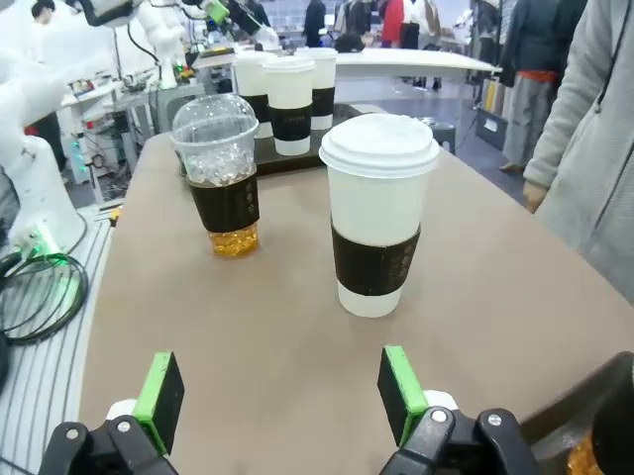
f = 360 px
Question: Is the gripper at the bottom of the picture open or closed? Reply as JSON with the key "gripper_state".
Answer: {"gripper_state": "open"}

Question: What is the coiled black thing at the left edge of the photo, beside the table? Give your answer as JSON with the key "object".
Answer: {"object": "cable"}

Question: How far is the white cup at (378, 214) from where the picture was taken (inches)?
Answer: 10.0

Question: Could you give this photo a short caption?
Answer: Robot gripper facing takeaway drinks on a table

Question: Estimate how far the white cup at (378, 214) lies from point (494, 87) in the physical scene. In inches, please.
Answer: 136.1

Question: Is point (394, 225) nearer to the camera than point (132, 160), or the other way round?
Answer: point (394, 225)

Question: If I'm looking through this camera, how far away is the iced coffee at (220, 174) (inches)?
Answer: 13.4

